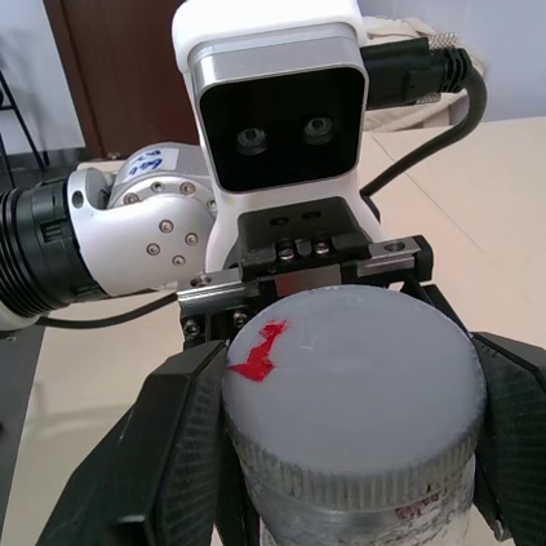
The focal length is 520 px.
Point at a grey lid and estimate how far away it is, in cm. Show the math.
Location: (350, 389)
Edge pixels: (223, 397), (484, 397)
Apparent span = 484 - 223 = 261 px
Real span ≈ 4.5 cm
Distance from the camera = focal length × real span / apparent span = 520 × 4.5 / 261 = 9.0 cm
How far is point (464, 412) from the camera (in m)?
0.084
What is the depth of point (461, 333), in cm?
9.9
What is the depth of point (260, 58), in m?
0.118
